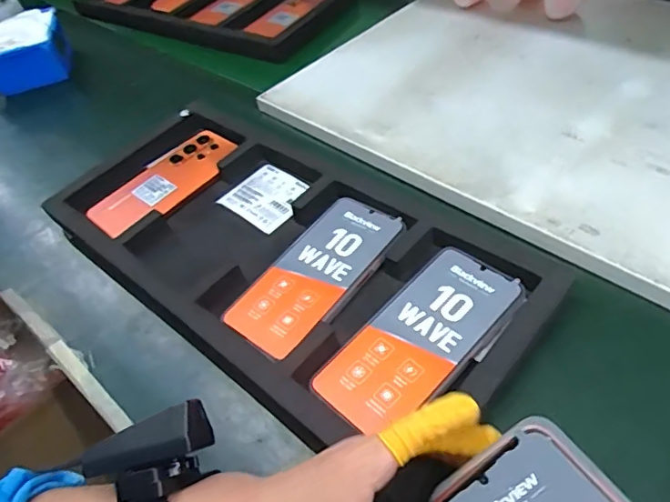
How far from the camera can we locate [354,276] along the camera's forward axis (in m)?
0.46

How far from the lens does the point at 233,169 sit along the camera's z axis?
0.58 m

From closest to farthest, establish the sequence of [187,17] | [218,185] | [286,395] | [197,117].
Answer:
[286,395] < [218,185] < [197,117] < [187,17]

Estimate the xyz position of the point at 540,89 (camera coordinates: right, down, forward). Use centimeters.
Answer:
(23.0, -18.1, 60.0)

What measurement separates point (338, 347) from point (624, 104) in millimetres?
408

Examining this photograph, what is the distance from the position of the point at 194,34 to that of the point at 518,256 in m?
0.68

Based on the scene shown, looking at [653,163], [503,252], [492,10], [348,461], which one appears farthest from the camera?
[492,10]

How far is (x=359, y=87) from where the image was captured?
0.65 metres

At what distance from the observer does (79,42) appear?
0.90 m

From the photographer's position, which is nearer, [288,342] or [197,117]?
[288,342]

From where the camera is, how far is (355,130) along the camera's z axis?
596mm

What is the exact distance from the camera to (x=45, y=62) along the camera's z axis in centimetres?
78.8

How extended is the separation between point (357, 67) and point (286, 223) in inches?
10.68

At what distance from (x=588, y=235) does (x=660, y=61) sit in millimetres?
306

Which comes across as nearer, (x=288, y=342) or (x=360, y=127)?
(x=288, y=342)

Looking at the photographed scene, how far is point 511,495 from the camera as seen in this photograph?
254 millimetres

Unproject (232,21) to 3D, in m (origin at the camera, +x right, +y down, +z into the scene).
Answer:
(-0.163, -0.365, 0.850)

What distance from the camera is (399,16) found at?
30.97 inches

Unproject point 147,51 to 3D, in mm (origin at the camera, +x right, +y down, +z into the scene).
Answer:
(-301, -322, 861)

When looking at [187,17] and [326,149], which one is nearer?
[326,149]

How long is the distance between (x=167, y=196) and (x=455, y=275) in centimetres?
31.6

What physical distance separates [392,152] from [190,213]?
0.22 m

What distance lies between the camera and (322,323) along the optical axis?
0.43m
